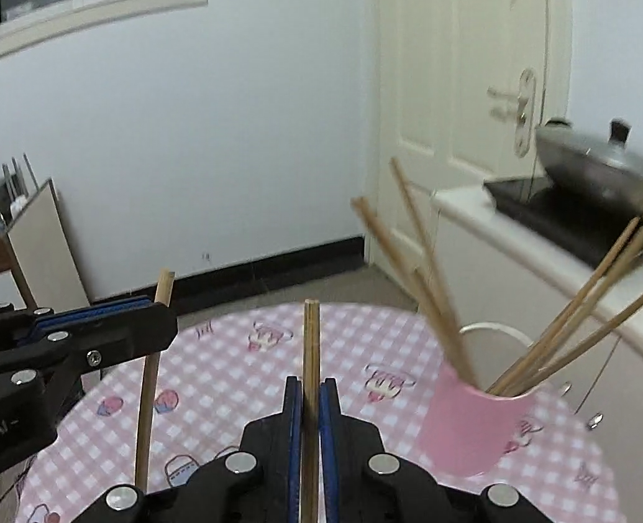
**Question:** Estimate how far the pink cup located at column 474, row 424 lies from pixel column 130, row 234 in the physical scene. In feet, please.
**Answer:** I get 5.2 ft.

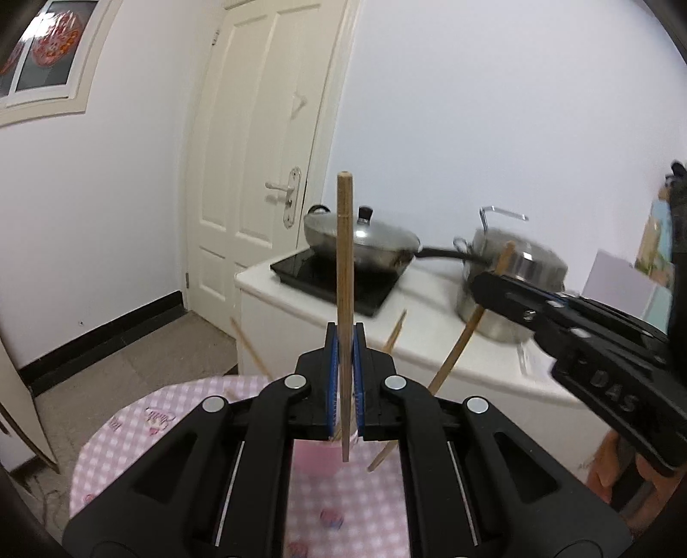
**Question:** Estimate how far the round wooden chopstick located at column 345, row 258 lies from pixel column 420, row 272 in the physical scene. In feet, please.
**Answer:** I get 2.8 ft.

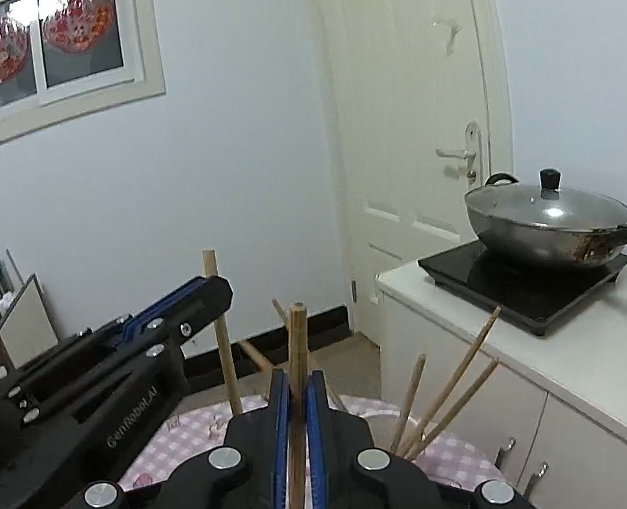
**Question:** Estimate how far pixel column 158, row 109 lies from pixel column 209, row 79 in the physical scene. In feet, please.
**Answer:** I get 0.8 ft.

